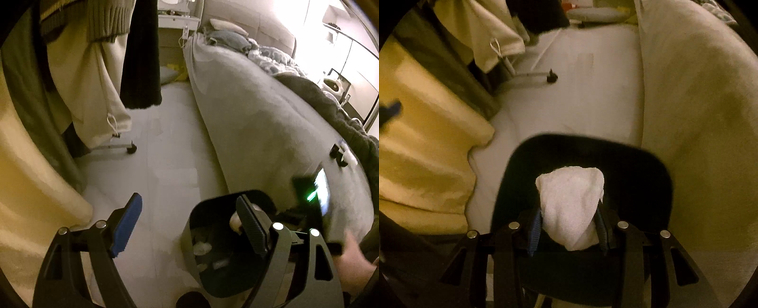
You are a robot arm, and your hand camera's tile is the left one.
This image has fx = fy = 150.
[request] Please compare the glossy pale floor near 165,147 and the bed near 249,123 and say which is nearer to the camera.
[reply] bed
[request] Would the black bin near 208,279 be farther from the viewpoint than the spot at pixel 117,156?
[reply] Nope
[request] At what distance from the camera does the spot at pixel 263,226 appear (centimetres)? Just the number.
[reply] 7.3
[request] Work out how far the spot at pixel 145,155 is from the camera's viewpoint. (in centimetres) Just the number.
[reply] 67.4
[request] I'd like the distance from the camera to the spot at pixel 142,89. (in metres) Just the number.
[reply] 0.398
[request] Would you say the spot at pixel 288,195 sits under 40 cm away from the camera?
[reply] Yep
